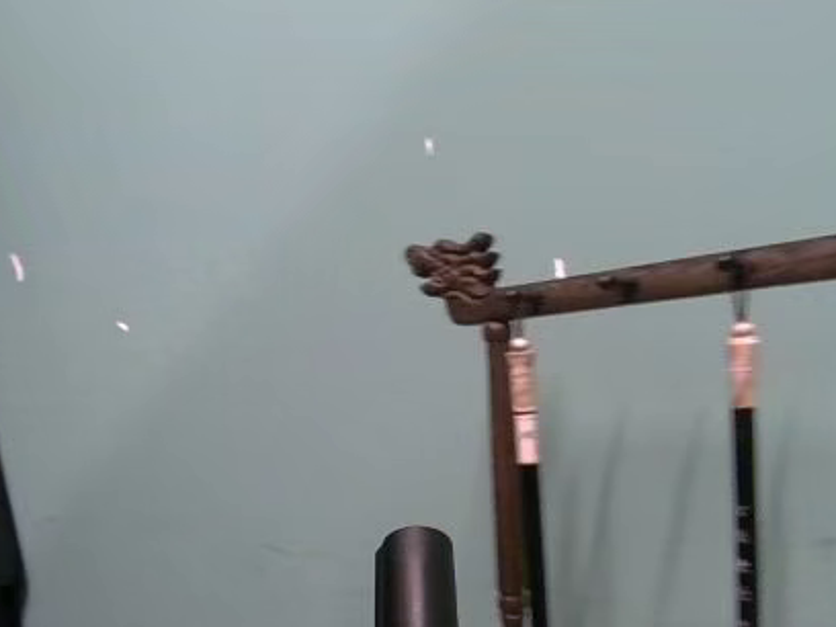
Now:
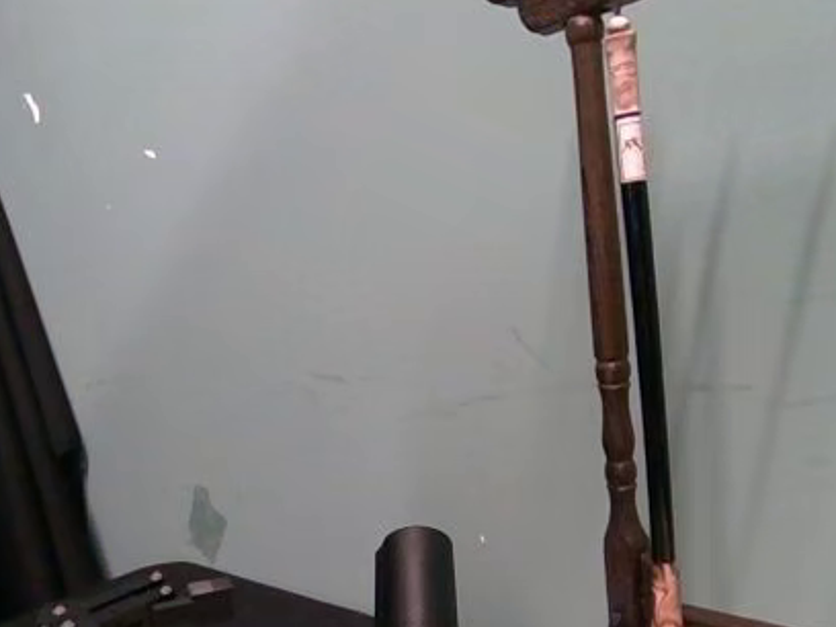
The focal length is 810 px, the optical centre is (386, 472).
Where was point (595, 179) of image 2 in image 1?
[502, 447]
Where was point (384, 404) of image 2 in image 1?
[320, 580]
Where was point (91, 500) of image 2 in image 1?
out of view
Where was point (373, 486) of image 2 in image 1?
out of view
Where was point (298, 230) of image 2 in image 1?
[253, 415]
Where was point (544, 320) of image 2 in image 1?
[465, 526]
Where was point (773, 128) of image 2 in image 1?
[653, 400]
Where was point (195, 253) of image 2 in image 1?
[157, 419]
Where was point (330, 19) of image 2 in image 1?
[296, 246]
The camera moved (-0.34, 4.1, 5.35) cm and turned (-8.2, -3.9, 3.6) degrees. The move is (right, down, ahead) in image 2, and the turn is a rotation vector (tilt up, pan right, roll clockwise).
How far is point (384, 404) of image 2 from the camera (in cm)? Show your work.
Same point in image 1: (320, 580)
Lens distortion: small
Without the rotation = (320, 580) rotated by (8.2, 3.9, -3.6) degrees = (379, 465)
Parallax in y = 465 - 404 = 61 px
Pixels from centre = 465 - 472 = -7 px
Depth = (focal length * move down - pixels from centre * move ahead) / parallax = (810 * 4.1 - (-7) * 5.35) / 61 = (3321 - (-37.45)) / 61 = 3358.45 / 61 = 55.1 cm
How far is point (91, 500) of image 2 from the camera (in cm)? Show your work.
Same point in image 1: out of view, so can't triangulate
Estimated depth: about 92.2 cm
